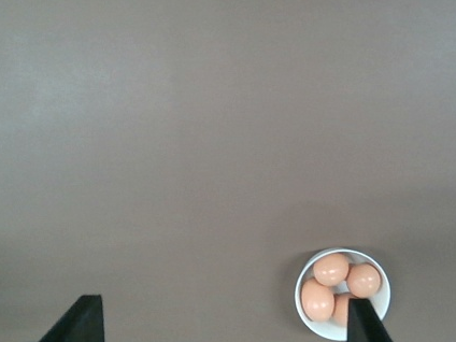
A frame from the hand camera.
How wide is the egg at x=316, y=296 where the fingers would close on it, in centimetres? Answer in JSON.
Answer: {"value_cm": 4.0}
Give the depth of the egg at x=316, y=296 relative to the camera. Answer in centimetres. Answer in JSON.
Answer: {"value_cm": 51.6}
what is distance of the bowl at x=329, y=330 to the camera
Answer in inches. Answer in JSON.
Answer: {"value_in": 20.5}
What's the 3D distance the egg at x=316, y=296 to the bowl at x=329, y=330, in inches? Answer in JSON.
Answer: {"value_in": 1.9}
